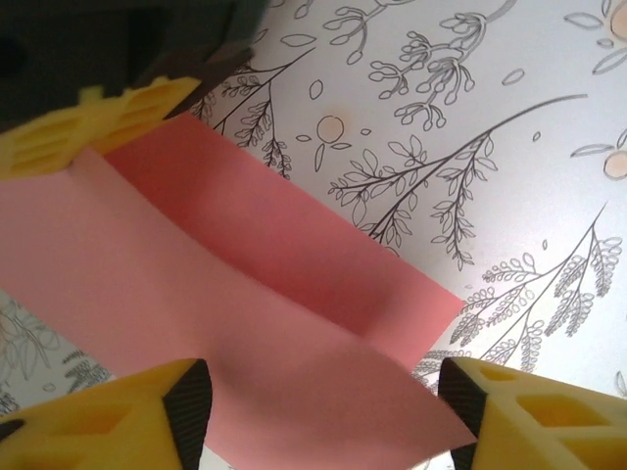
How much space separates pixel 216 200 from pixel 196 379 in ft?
0.22

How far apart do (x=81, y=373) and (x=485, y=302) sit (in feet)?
0.51

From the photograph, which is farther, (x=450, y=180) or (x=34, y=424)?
(x=450, y=180)

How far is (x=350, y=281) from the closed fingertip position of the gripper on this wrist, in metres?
0.04

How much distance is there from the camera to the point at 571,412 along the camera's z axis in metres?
0.07

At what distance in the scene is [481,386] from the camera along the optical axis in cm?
7.3

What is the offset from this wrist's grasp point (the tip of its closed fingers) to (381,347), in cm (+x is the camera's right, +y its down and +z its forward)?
(2.1, 0.5, 3.9)

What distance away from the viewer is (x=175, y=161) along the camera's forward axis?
0.448 feet

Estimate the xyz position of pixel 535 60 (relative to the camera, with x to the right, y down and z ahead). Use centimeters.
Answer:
(6.7, -5.4, 11.6)

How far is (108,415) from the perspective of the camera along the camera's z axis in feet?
0.23

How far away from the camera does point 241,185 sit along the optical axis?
13.4cm

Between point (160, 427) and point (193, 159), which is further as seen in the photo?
point (193, 159)

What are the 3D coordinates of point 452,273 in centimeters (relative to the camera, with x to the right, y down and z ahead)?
(4.5, 1.3, 12.7)

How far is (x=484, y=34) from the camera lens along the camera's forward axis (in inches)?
4.62

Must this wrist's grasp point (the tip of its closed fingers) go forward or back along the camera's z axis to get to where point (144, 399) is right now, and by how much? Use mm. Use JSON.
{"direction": "back", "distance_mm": 25}

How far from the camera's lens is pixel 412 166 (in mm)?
125

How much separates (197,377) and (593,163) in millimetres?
129

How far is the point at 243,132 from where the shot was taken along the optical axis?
132 mm

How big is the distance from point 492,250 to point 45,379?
18.0 centimetres

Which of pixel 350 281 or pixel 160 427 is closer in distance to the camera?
pixel 160 427

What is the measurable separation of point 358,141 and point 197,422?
0.306 ft

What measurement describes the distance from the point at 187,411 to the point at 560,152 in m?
0.13

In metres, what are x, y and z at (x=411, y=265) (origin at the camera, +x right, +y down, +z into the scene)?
(0.032, 0.010, 0.128)

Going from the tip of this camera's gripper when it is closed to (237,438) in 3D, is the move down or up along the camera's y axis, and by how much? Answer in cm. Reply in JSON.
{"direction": "down", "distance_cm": 3.5}

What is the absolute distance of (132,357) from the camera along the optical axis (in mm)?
139
